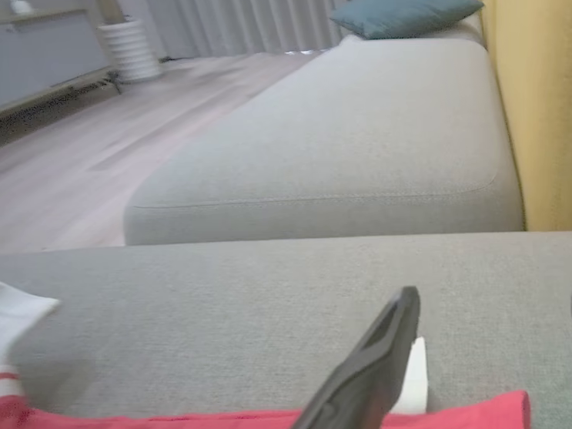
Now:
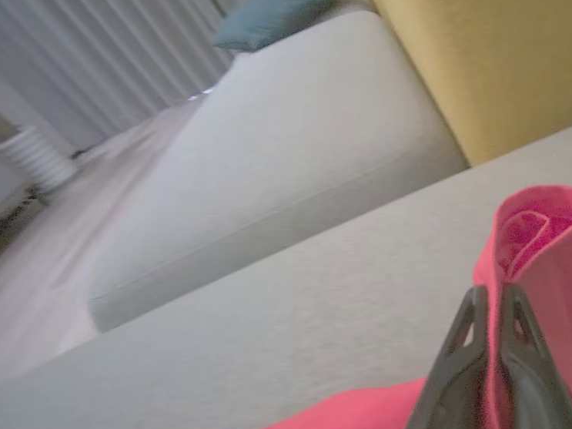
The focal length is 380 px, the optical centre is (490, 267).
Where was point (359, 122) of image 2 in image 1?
[442, 145]
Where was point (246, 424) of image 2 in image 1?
[250, 408]
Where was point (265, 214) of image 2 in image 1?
[325, 194]
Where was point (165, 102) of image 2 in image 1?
[263, 47]
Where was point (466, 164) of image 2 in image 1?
[524, 225]
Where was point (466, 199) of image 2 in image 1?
[525, 264]
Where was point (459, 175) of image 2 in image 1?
[518, 235]
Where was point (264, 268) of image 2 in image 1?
[313, 251]
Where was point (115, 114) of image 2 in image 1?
[216, 40]
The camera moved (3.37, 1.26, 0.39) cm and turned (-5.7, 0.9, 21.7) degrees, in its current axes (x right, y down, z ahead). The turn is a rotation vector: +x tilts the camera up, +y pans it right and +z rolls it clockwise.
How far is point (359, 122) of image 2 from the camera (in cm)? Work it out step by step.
Match in image 1: (442, 145)
Lens distortion: small
Without the rotation = (442, 145) rotated by (5.7, -0.9, -21.7) degrees = (384, 131)
Shift in x = 384 − 359 = 25 px
Pixels from centre = 384 − 490 = -106 px
Depth = (focal length × move right − pixels from centre × move ahead) / shift = (380 × 3.37 − (-106) × 0.39) / 25 = (1280.6 − (-41.34)) / 25 = 1321.94 / 25 = 52.9 cm
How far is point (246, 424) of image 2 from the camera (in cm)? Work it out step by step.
Match in image 1: (250, 408)
Lens distortion: small
Without the rotation = (250, 408) rotated by (5.7, -0.9, -21.7) degrees = (312, 444)
Shift in x = 312 − 246 = 66 px
Pixels from centre = 312 − 490 = -178 px
Depth = (focal length × move right − pixels from centre × move ahead) / shift = (380 × 3.37 − (-178) × 0.39) / 66 = (1280.6 − (-69.42)) / 66 = 1350.02 / 66 = 20.5 cm
